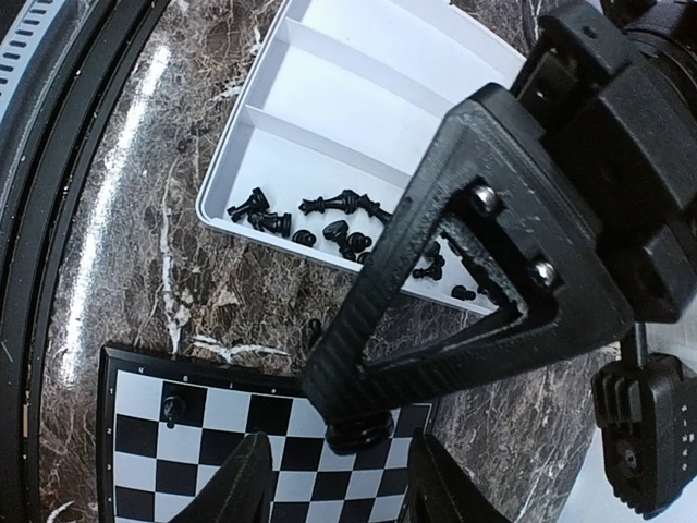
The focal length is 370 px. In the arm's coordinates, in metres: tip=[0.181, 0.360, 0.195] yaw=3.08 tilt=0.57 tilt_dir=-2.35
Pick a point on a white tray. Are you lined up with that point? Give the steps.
White tray: pixel (354, 81)
Spot straight below the gripper: (339, 452)
Offset right in the picture ~ 0.089 m
Offset up in the picture ~ 0.199 m
Picture right, in the arm's axes = (cos(yaw), sin(yaw)) = (cos(3.08), sin(3.08)) = (-0.998, 0.062)
Picture up, in the arm's axes = (-sin(yaw), cos(yaw)) = (-0.062, -0.998)
Move = offset right * picture right + offset up * picture up = 0.089 * (-0.998, 0.062) + 0.199 * (-0.062, -0.998) = (-0.101, -0.193) m
Target = tip + move = (0.181, 0.360) + (-0.101, -0.193) = (0.080, 0.167) m
Distance to move = sqrt((-0.101)**2 + (-0.193)**2) = 0.218 m
Lined up (within 0.02 m)? 0.218 >= 0.02, so no
